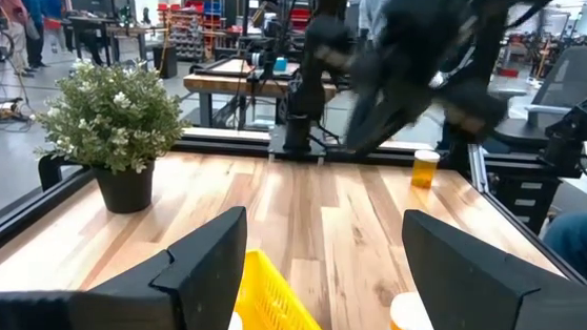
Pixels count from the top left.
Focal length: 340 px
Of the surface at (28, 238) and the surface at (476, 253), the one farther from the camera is the surface at (28, 238).
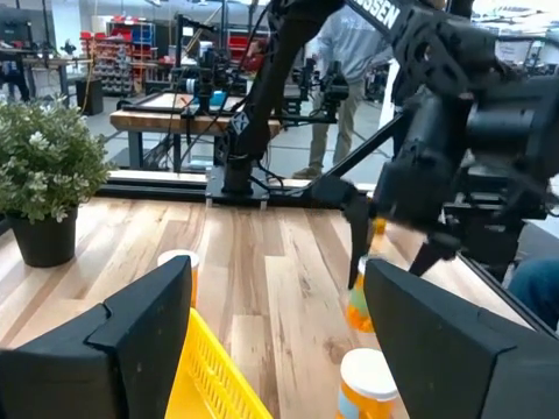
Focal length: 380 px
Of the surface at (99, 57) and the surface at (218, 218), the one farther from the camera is the surface at (99, 57).
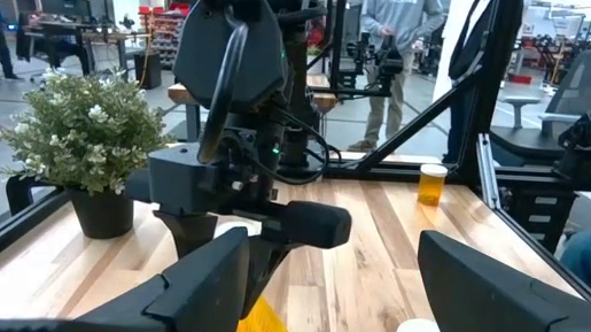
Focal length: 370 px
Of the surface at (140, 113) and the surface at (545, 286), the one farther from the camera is the surface at (140, 113).
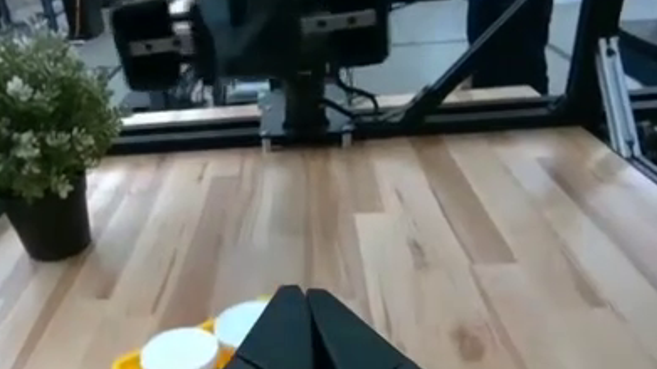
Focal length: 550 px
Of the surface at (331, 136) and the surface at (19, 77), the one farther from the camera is the surface at (331, 136).
